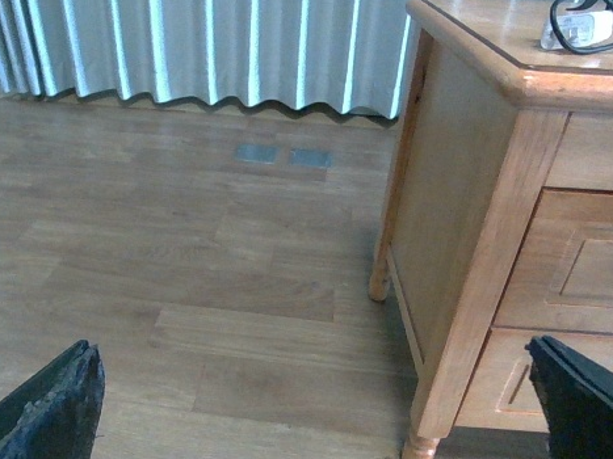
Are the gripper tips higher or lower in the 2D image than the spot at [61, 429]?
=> higher
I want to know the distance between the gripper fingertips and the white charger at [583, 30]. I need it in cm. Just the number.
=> 43.6
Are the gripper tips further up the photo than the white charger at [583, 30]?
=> no
